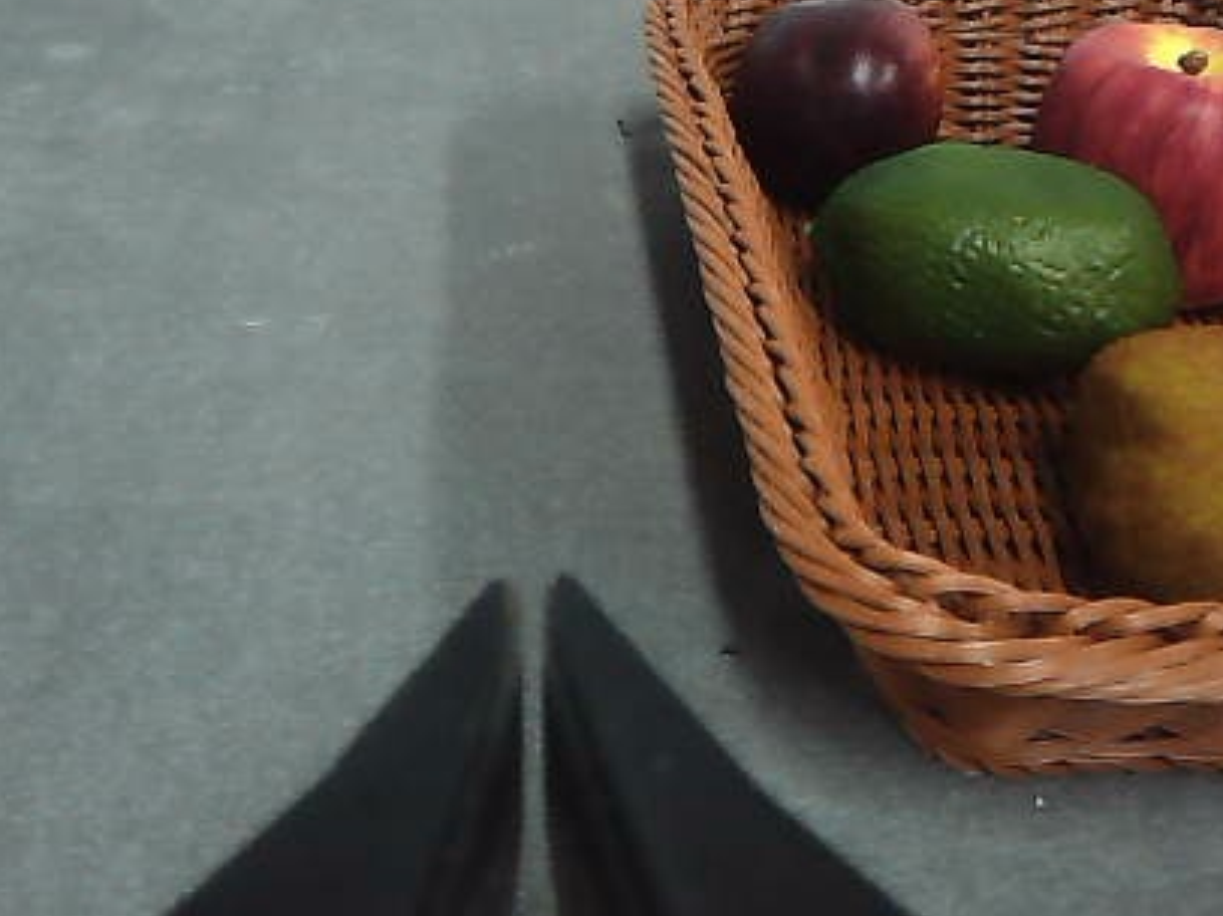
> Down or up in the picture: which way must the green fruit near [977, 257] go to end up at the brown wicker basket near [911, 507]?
down
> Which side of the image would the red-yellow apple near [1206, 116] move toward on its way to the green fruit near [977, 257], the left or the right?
left
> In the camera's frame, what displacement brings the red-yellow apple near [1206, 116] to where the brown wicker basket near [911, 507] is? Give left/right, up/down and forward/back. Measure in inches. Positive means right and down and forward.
-3.2, +3.6, -1.3
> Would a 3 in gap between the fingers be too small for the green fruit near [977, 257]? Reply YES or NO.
NO.
